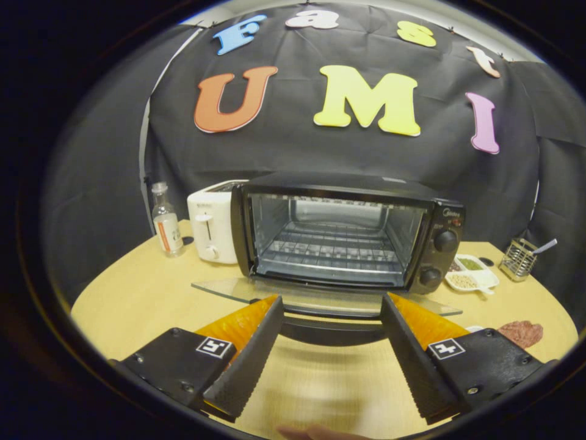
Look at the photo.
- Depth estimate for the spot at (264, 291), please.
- I'd say 32.8 centimeters.
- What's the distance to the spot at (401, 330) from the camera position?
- Approximately 8.1 centimeters.
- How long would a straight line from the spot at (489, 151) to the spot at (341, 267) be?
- Just about 75.7 centimeters.
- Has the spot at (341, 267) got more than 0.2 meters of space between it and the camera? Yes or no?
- yes
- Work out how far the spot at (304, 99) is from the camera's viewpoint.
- 53.7 centimeters, roughly.
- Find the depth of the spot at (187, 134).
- Maybe 64.2 centimeters.
